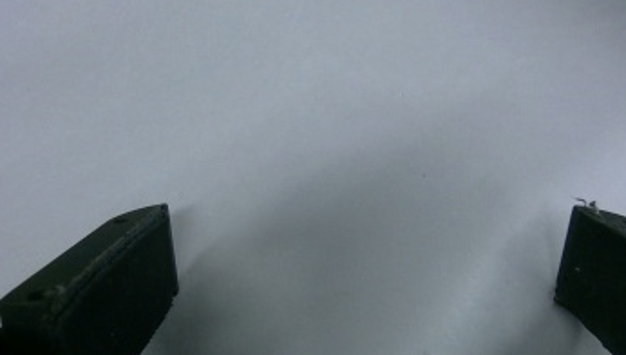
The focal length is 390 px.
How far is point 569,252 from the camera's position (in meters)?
0.088

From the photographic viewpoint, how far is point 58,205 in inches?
5.28

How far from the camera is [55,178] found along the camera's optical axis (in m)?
0.139

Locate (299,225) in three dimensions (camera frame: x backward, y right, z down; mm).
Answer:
(-126, -4, 15)

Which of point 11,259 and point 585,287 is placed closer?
point 585,287

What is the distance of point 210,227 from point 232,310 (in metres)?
0.028

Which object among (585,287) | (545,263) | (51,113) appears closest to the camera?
(585,287)

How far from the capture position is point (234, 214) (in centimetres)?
12.9

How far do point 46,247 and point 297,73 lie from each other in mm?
104

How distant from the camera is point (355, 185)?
13.1cm

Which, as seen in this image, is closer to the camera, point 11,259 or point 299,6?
point 11,259

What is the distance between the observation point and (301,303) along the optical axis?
115 mm

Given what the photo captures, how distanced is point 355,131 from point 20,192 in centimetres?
11.6

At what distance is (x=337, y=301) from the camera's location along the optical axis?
0.115 metres

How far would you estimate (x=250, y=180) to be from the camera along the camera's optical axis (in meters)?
0.133

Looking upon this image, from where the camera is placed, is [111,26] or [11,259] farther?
[111,26]

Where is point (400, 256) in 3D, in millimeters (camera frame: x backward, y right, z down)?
(-119, 27, 24)

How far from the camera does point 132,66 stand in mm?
159

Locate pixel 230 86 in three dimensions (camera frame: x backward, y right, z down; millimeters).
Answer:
(-152, -31, -34)

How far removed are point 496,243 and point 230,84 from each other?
4.32 inches

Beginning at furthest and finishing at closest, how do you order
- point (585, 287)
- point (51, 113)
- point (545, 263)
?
point (51, 113)
point (545, 263)
point (585, 287)

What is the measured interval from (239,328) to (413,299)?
0.169 feet

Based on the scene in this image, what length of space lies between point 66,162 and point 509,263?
0.152 meters
